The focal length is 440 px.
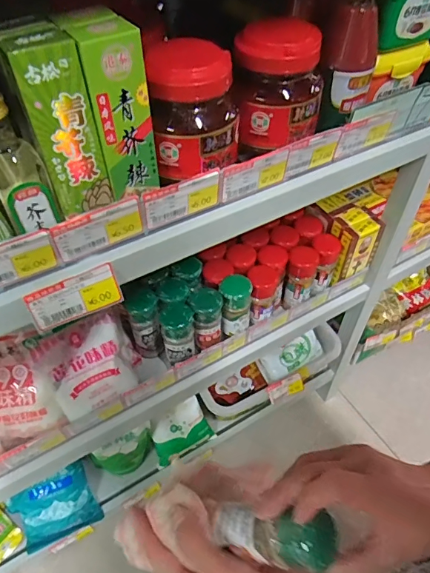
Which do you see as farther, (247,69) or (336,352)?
(336,352)

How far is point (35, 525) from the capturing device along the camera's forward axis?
0.69 meters

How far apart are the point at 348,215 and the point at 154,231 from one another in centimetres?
34.6

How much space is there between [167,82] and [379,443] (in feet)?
2.86

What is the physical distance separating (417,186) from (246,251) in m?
0.24

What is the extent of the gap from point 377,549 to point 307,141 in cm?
32.4

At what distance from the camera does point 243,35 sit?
0.35 metres

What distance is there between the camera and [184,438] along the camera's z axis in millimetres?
766

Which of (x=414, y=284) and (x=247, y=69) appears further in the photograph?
(x=414, y=284)

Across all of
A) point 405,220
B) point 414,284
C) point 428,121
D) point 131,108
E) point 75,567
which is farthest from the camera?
point 414,284

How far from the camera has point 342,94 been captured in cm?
39.7

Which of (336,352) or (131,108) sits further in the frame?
(336,352)

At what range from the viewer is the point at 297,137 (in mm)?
386

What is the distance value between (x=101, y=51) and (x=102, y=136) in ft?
0.17

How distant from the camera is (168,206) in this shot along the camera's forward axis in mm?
357

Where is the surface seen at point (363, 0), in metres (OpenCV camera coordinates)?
(0.120, -0.231, 0.352)

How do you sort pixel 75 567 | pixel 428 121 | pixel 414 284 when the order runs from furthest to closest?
pixel 414 284 > pixel 75 567 > pixel 428 121

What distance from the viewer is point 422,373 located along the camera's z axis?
40.16 inches

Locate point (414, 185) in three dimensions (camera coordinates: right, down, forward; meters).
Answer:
(0.255, -0.130, 0.559)

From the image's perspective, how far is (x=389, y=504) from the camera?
27.7 centimetres

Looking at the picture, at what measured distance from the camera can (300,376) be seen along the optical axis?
30.25 inches

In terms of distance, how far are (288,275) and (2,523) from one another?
0.60 meters

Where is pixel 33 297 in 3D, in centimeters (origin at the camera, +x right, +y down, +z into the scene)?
(-13.6, 0.8, 32.7)
